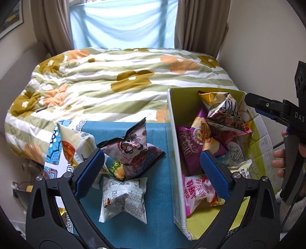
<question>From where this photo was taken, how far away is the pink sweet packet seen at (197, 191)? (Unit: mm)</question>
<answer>~195 millimeters</answer>
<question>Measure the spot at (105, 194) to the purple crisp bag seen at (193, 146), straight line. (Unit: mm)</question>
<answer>~215 millimeters</answer>
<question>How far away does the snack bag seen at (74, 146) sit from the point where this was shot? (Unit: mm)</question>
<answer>~198 millimeters</answer>
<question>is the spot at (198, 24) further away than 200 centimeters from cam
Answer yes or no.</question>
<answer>no</answer>
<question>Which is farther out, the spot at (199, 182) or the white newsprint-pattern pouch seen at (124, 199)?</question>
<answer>the spot at (199, 182)</answer>
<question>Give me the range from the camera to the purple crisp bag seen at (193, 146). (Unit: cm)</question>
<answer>~23.8 centimeters</answer>
